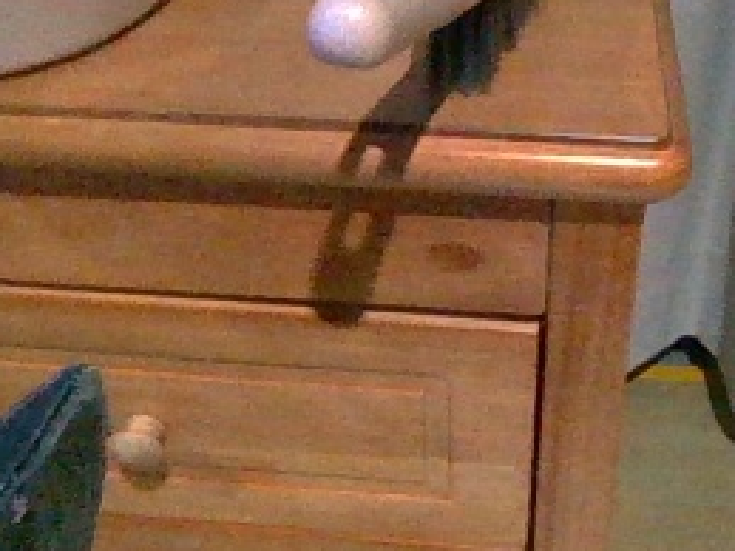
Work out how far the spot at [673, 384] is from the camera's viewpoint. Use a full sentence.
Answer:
The camera is separated from the spot at [673, 384] by 1096 mm.
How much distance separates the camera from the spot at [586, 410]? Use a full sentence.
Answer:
Along the camera's viewing axis, the spot at [586, 410] is 520 mm out.
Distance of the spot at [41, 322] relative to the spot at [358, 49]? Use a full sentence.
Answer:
Going straight from the spot at [358, 49] to the spot at [41, 322] covers 283 mm.
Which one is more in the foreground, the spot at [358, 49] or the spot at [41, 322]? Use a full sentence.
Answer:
In the comparison between the spot at [358, 49] and the spot at [41, 322], the closer to the camera is the spot at [358, 49].
